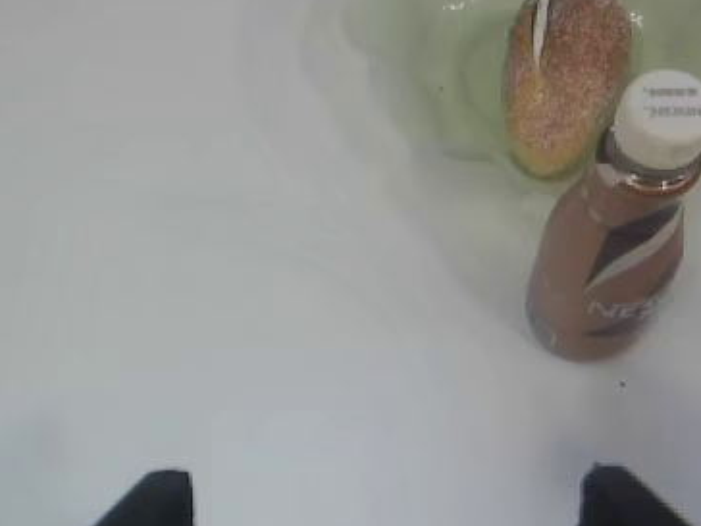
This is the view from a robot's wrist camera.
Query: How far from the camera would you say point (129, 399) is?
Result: 0.45 meters
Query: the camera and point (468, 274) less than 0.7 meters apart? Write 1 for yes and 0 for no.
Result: 1
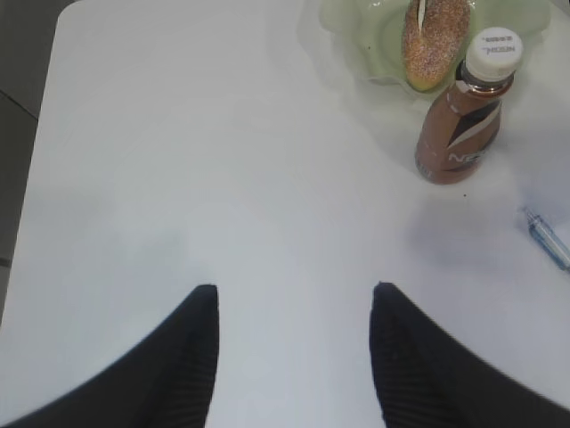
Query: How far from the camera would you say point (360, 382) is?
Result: 0.36 meters
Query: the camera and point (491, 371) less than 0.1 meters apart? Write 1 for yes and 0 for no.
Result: 1
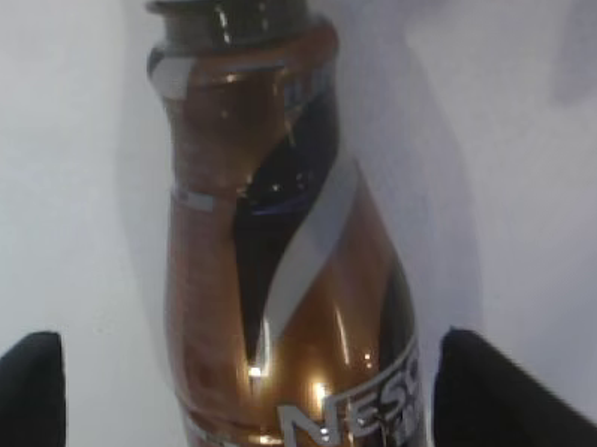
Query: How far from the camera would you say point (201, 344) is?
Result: 0.15 meters
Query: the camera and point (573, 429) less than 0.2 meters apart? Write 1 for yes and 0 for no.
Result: 1
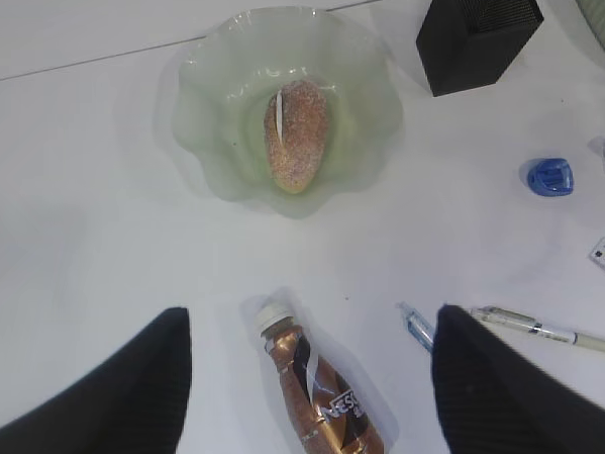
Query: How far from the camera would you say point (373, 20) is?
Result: 0.56 meters
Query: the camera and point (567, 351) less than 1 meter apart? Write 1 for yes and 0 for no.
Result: 1
